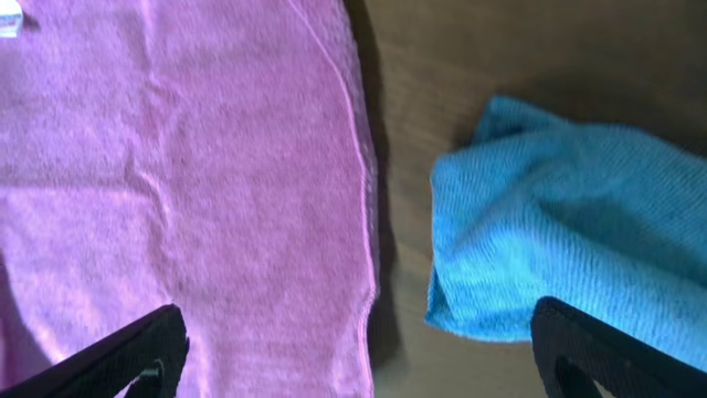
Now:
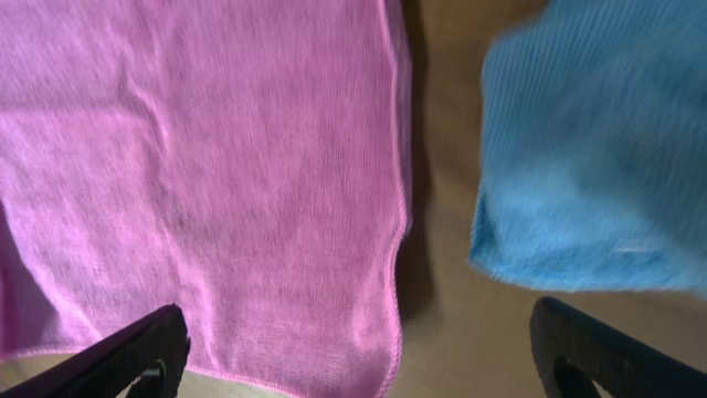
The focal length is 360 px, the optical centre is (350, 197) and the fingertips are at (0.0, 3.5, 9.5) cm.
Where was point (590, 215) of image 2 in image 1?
[515, 286]
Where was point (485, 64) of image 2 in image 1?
[432, 172]
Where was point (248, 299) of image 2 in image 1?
[240, 352]
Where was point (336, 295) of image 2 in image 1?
[318, 347]
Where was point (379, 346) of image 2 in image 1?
[355, 392]
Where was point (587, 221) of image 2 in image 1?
[513, 291]
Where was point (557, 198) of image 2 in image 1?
[490, 274]
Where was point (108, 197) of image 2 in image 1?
[112, 263]
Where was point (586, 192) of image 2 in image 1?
[509, 272]
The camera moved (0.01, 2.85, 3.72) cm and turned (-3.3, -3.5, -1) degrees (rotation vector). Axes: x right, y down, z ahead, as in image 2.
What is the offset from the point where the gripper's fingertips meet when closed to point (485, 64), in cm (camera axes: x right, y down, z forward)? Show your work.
Match in image 1: (432, 172)
Lens distortion: small
With the camera's turn undone = (432, 172) rotated by (3.3, 3.5, 1) degrees = (457, 152)
Parallax in y = 152 - 64 = 88 px
Pixels from centre = 152 - 197 = -45 px
Depth = (focal length × move down - pixels from centre × move ahead) / parallax = (360 × 2.85 - (-45) × 3.72) / 88 = (1026 - (-167.4)) / 88 = 1193.4 / 88 = 13.6 cm
Right of the camera = (x - centre x) × depth / focal length = (485 - 350) × 13.6 / 360 = 5.1 cm
Down from the camera = (y - centre y) × depth / focal length = (64 - 197) × 13.6 / 360 = -5.0 cm
Offset = (right, down, depth) - fingertips = (5.1, -5.0, 13.6) - (0.0, 3.5, 9.5) = (5.1, -8.5, 4.1) cm
Would the fingertips close on that exact spot? no
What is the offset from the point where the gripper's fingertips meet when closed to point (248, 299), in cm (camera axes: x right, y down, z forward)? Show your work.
Match in image 1: (240, 352)
Lens distortion: small
With the camera's turn undone = (240, 352) rotated by (3.3, 3.5, 1) degrees = (263, 324)
Parallax in y = 324 - 299 = 25 px
Pixels from centre = 324 - 197 = 127 px
Depth = (focal length × move down - pixels from centre × move ahead) / parallax = (360 × 2.85 - 127 × 3.72) / 25 = (1026 - 472.44) / 25 = 553.56 / 25 = 22.1 cm
Right of the camera = (x - centre x) × depth / focal length = (248 - 350) × 22.1 / 360 = -6.3 cm
Down from the camera = (y - centre y) × depth / focal length = (299 - 197) × 22.1 / 360 = 6.3 cm
Offset = (right, down, depth) - fingertips = (-6.3, 6.3, 22.1) - (0.0, 3.5, 9.5) = (-6.3, 2.8, 12.6) cm
Would the fingertips close on that exact spot? no
